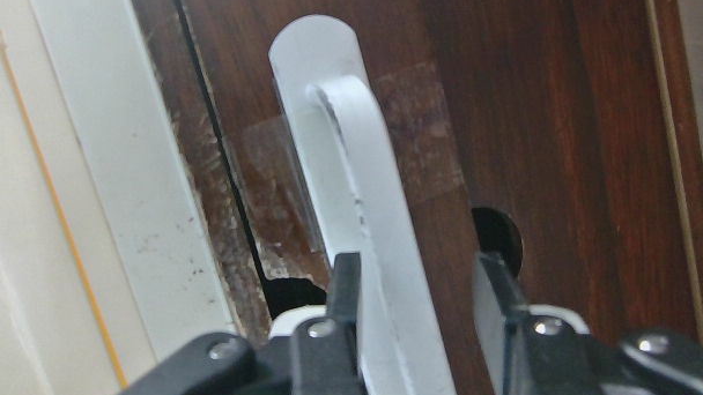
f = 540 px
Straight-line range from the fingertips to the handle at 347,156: 4 cm.
